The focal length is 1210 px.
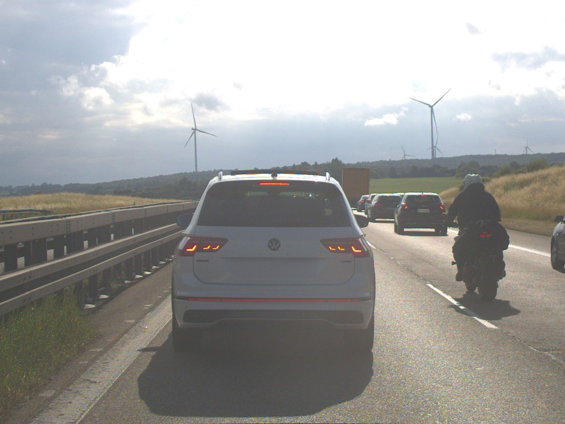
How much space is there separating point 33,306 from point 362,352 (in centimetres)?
295

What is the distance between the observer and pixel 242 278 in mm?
10138

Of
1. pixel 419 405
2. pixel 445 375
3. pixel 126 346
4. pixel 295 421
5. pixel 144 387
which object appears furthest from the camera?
pixel 126 346

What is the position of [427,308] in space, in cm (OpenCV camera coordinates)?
(184, 123, 1542)

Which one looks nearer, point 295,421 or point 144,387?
point 295,421

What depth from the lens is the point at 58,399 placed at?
8.66m

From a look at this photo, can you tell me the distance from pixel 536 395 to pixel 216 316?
8.92 ft

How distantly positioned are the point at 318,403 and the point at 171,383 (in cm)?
152

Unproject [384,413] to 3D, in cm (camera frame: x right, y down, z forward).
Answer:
(70, 137, 831)

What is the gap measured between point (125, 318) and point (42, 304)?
283 centimetres

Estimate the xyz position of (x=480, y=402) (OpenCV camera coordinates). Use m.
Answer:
(1.40, 1.34, 8.57)

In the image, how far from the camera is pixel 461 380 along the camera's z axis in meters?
9.62

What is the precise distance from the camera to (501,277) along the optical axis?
1559cm

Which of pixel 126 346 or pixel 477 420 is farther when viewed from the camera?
pixel 126 346

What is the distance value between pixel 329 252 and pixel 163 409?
2.39 meters

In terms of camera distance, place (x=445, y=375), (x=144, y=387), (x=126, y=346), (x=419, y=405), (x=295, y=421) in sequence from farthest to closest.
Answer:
(x=126, y=346) > (x=445, y=375) > (x=144, y=387) > (x=419, y=405) > (x=295, y=421)

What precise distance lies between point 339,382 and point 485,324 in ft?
14.4

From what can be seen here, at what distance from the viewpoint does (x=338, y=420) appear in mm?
7967

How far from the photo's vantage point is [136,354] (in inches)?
434

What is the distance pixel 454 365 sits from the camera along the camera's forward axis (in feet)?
34.3

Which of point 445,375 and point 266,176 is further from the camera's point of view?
point 266,176

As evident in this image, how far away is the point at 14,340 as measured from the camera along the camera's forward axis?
9028 millimetres

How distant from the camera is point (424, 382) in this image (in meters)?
9.50
